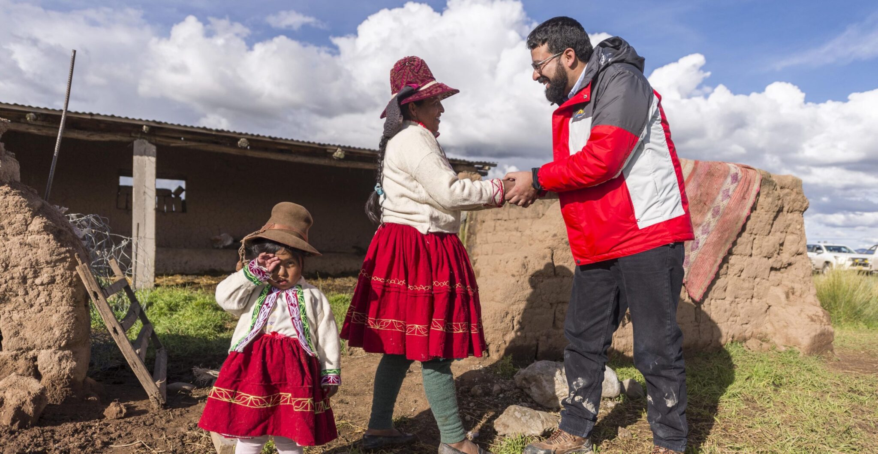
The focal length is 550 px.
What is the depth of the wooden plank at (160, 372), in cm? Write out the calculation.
Endpoints: (164, 348), (162, 403)
Real size ≈ 36.9 cm
Size in pixels = √((164 − 162)² + (403 − 348)²) = 55 px
Depth = focal length × real size / size in pixels = 550 × 36.9 / 55 = 369.0 cm
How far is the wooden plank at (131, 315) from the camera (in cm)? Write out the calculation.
Endpoints: (139, 303), (122, 329)
Real size ≈ 21.7 cm
Size in pixels = √((139 − 122)² + (329 − 303)²) = 31 px
Depth = focal length × real size / size in pixels = 550 × 21.7 / 31 = 385.0 cm
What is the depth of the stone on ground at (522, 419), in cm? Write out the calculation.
Endpoints: (498, 417), (556, 427)
Real size ≈ 34.2 cm
Size in pixels = √((556 − 498)² + (427 − 417)²) = 59 px
Depth = focal length × real size / size in pixels = 550 × 34.2 / 59 = 318.8 cm
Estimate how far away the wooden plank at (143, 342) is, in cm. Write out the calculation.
Endpoints: (150, 323), (141, 359)
Real size ≈ 25.7 cm
Size in pixels = √((150 − 141)² + (359 − 323)²) = 37 px
Depth = focal length × real size / size in pixels = 550 × 25.7 / 37 = 382.0 cm
